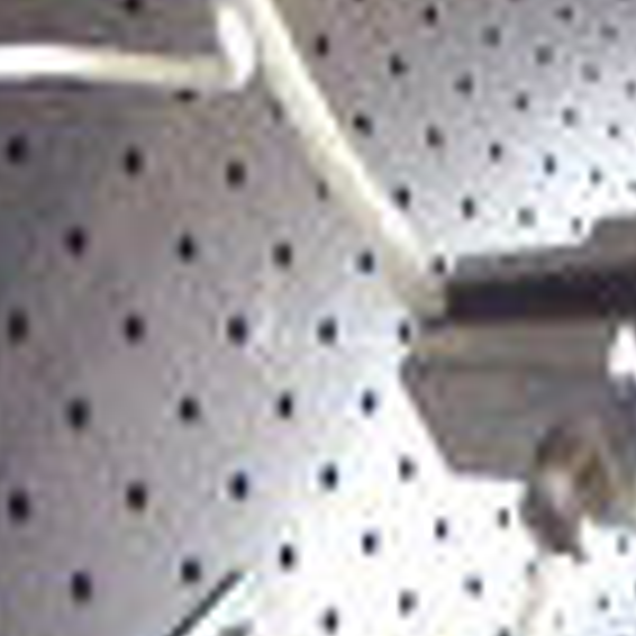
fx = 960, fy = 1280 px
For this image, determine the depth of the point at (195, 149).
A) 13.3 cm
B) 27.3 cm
B
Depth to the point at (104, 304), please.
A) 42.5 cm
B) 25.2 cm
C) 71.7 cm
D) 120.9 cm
B
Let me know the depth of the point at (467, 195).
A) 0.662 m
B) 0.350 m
B
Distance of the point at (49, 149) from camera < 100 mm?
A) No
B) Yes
A
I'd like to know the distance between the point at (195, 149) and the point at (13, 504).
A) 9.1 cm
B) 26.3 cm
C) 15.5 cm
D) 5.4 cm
A
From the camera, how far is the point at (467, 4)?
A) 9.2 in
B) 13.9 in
B
